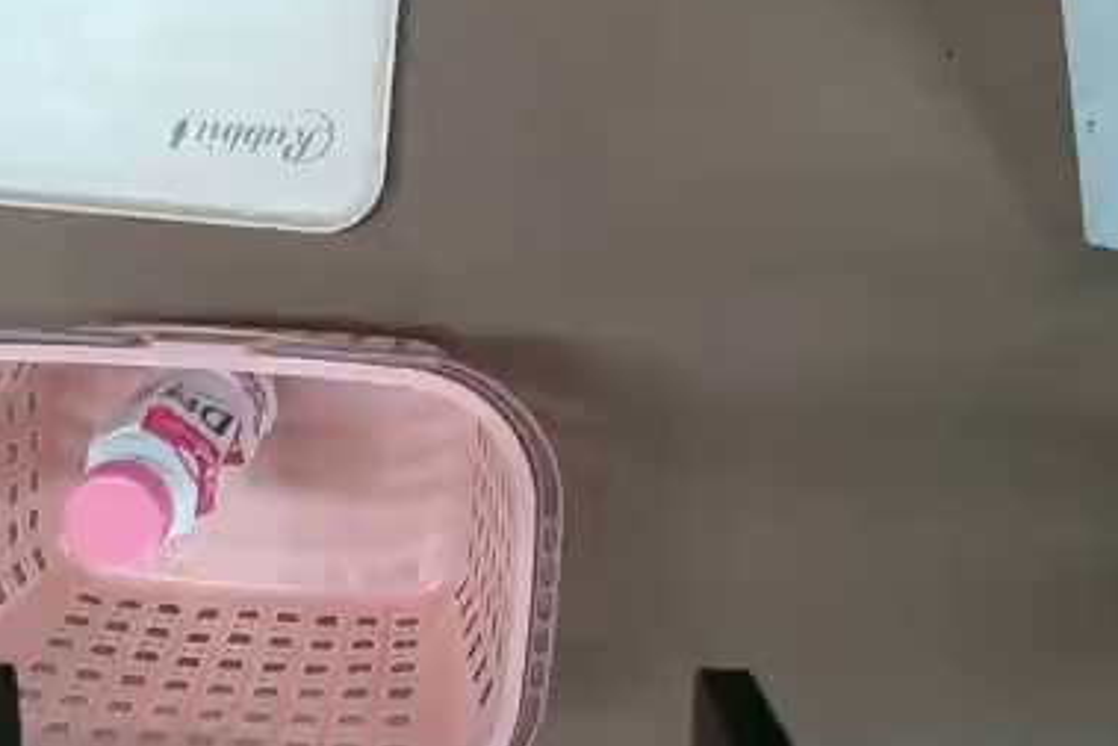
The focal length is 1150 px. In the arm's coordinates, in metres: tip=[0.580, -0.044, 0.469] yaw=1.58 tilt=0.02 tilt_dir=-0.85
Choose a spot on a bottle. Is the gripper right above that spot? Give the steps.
Bottle: at (193, 429)
Going straight down, the gripper lands at: (437, 286)
Offset right in the image ≈ -0.102 m
Offset up in the image ≈ -0.046 m
Image right, in the arm's axes = (cos(yaw), sin(yaw)) = (cos(1.58), sin(1.58)) = (-0.009, 1.000)
Image up, in the arm's axes = (-sin(yaw), cos(yaw)) = (-1.000, -0.009)
Move = offset right × image right + offset up × image up = -0.102 × (-0.009, 1.000) + (-0.046) × (-1.000, -0.009) = (0.047, -0.102) m
Target = tip + move = (0.580, -0.044) + (0.047, -0.102) = (0.627, -0.146) m
Length of the move = √(0.047² + (-0.102)²) = 0.112 m
Lined up (within 0.02 m)? 0.112 ≥ 0.02, so no
